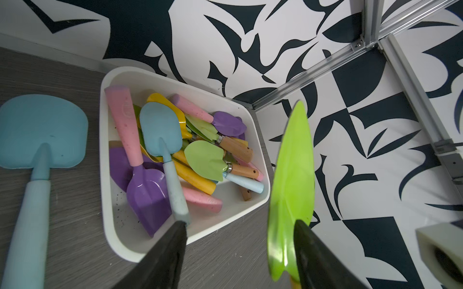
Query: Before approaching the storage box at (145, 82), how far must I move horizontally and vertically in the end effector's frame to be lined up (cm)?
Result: left 14.8 centimeters and up 4.6 centimeters
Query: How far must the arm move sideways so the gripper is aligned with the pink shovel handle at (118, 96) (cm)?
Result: left 14.4 centimeters
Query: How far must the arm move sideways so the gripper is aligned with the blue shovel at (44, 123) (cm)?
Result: left 23.4 centimeters
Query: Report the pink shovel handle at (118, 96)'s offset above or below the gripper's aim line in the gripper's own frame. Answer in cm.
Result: up 4.2 centimeters
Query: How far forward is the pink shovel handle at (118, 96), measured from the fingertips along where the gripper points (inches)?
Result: roughly 5.3 inches
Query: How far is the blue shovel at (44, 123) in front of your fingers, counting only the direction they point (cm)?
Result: roughly 12.1 centimeters
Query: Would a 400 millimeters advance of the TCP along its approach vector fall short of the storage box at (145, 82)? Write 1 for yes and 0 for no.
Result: 0
